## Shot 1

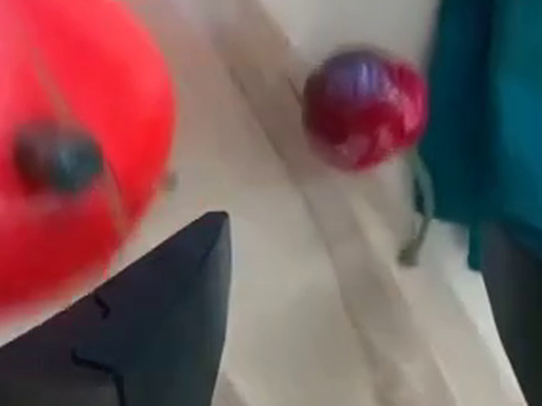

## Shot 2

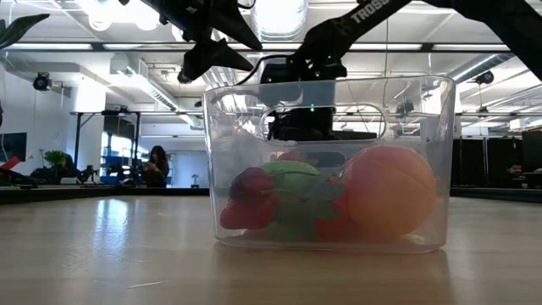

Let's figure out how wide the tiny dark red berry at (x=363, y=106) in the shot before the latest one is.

22 mm

